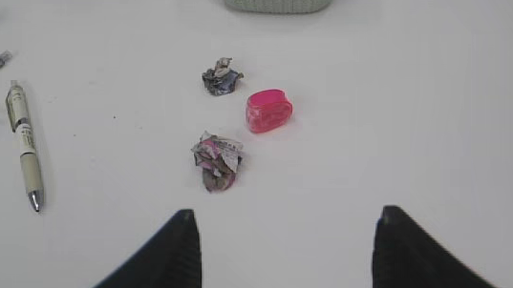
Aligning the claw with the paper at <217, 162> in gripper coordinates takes 4.9 cm to the left and 10.5 cm down.
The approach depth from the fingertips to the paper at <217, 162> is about 22.2 cm.
